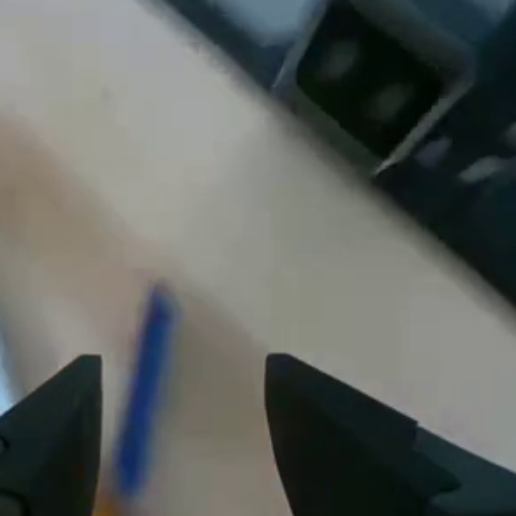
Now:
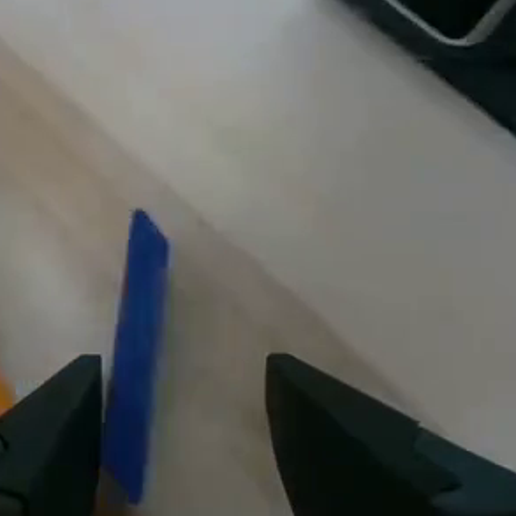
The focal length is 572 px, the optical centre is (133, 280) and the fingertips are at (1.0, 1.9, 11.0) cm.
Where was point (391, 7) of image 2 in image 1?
[338, 129]
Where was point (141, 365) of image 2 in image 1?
[149, 394]
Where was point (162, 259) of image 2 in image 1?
[169, 316]
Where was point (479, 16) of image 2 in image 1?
[398, 145]
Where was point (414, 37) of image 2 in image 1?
[355, 153]
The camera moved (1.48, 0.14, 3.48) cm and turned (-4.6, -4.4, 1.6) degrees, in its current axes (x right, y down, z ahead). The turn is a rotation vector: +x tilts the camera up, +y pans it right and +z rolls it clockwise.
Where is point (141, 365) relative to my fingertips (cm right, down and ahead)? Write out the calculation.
In image 1: (149, 394)
Lens distortion: small
Corrected for the turn = (149, 394) rotated by (4.6, 4.4, -1.6) degrees = (195, 346)
Shift in x = 195 − 141 = 54 px
Pixels from centre = 195 − 133 = 62 px
Depth = (focal length × move right − pixels from centre × move ahead) ÷ shift = (572 × 1.48 − 62 × 3.48) ÷ 54 = (846.56 − 215.76) ÷ 54 = 630.8 ÷ 54 = 11.7 cm
Right of the camera = (x − centre x) × depth ÷ focal length = (141 − 133) × 11.7 ÷ 572 = 0.2 cm
Down from the camera = (y − centre y) × depth ÷ focal length = (365 − 280) × 11.7 ÷ 572 = 1.7 cm
Offset = (right, down, depth) − fingertips = (0.2, 1.7, 11.7) − (1.0, 1.9, 11.0) = (-0.8, -0.2, 0.7) cm
Between the fingers? maybe
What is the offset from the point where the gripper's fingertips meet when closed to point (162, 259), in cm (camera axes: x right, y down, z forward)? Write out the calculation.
In image 1: (169, 316)
Lens distortion: small
Corrected for the turn = (169, 316) rotated by (4.6, 4.4, -1.6) degrees = (214, 268)
Shift in x = 214 − 162 = 52 px
Pixels from centre = 214 − 133 = 81 px
Depth = (focal length × move right − pixels from centre × move ahead) ÷ shift = (572 × 1.48 − 81 × 3.48) ÷ 52 = (846.56 − 281.88) ÷ 52 = 564.68 ÷ 52 = 10.9 cm
Right of the camera = (x − centre x) × depth ÷ focal length = (162 − 133) × 10.9 ÷ 572 = 0.6 cm
Down from the camera = (y − centre y) × depth ÷ focal length = (259 − 280) × 10.9 ÷ 572 = -0.4 cm
Offset = (right, down, depth) − fingertips = (0.6, -0.4, 10.9) − (1.0, 1.9, 11.0) = (-0.4, -2.3, -0.1) cm
Between the fingers? no
